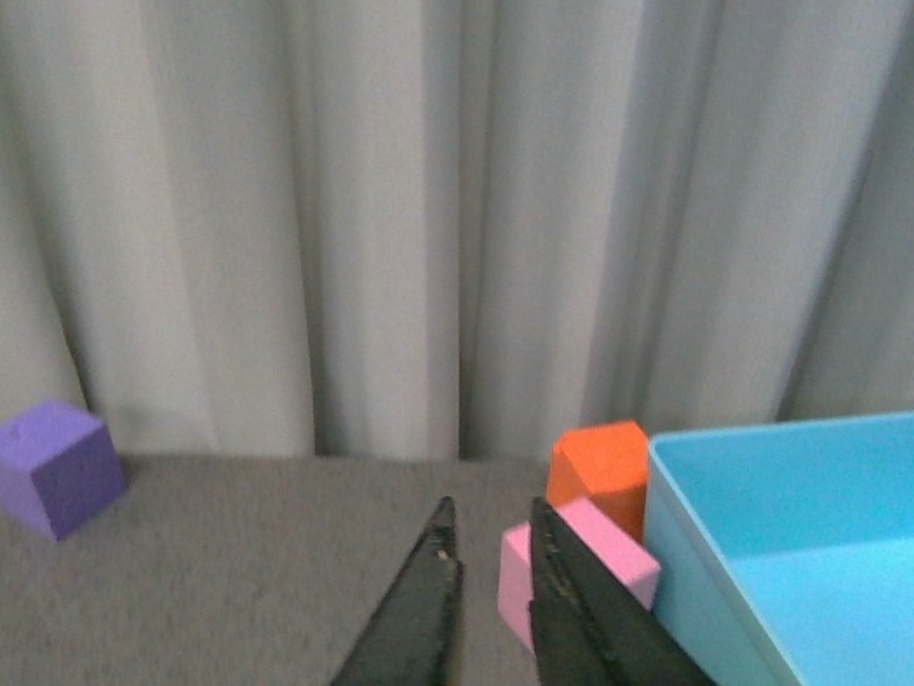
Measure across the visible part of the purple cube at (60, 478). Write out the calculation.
Physical size ≈ 8.4 cm
Opposite edges: (24, 413), (84, 521)
Size in pixels = √((84 − 24)² + (521 − 413)²) = 124 px
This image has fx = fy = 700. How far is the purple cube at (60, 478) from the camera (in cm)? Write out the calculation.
Depth = focal length × physical size / size in pixels = 700 × 8.4 / 124 = 47.4 cm
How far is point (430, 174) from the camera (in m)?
0.415
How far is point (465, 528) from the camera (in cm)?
46.3
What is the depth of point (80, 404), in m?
0.521
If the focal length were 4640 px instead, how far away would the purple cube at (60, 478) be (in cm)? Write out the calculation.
Depth = focal length × physical size / size in pixels = 4640 × 8.4 / 124 = 314.3 cm
